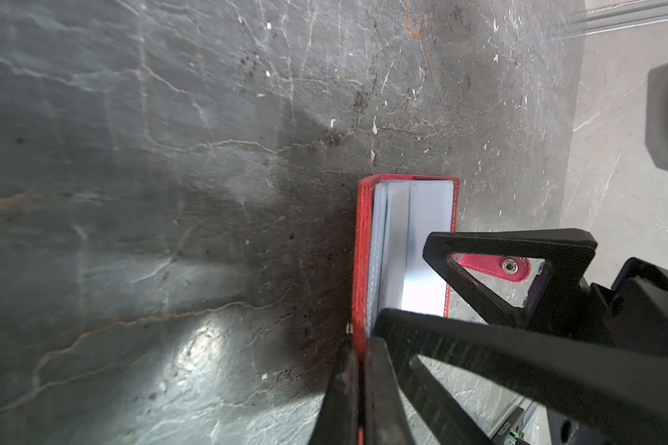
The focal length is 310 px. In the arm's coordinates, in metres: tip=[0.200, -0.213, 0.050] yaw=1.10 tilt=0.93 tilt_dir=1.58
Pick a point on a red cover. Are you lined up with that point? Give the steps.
Red cover: pixel (368, 199)
Spot straight below the gripper: (284, 324)
Gap right in the picture ≈ 0.009 m
Gap up in the picture ≈ 0.047 m
Picture right, in the arm's axes = (cos(yaw), sin(yaw)) = (cos(1.10), sin(1.10)) = (0.454, 0.891)
Picture up, in the arm's axes = (-sin(yaw), cos(yaw)) = (-0.891, 0.454)
Move = gap right × picture right + gap up × picture up = 0.009 × (0.454, 0.891) + 0.047 × (-0.891, 0.454) = (-0.038, 0.029) m
New position = tip + move = (0.200, -0.213) + (-0.038, 0.029) = (0.162, -0.184) m
Distance to move = √((-0.038)² + 0.029²) = 0.048 m
Lined up (within 0.02 m)? 0.048 ≥ 0.02, so no
